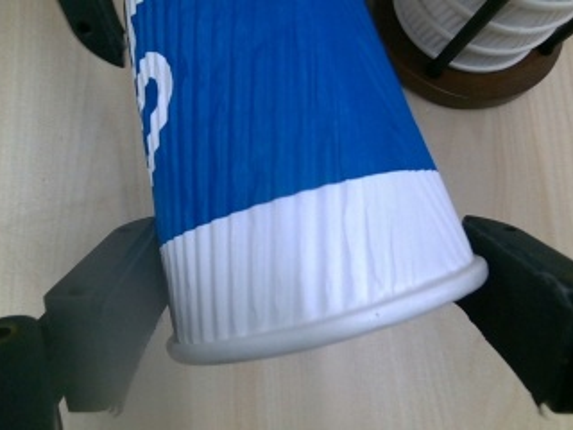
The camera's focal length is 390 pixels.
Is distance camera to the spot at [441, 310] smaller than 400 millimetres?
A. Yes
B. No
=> A
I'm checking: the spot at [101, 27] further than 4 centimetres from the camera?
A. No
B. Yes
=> B
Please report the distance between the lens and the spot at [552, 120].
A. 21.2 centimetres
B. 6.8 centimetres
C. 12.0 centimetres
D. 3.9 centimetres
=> A
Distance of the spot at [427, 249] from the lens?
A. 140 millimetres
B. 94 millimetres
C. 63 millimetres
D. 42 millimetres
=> C
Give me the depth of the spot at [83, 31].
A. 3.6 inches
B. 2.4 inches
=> A
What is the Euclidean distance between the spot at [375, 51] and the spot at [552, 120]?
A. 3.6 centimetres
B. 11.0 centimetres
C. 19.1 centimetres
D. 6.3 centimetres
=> C
